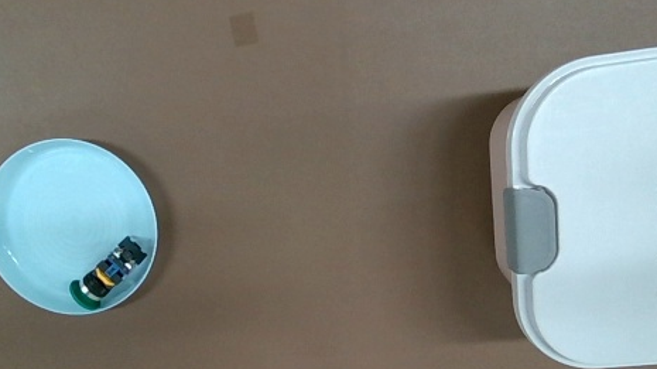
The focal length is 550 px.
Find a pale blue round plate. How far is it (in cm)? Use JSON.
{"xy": [62, 200], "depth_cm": 57.4}
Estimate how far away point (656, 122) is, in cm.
38.7
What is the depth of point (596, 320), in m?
0.413
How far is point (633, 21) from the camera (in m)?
0.516
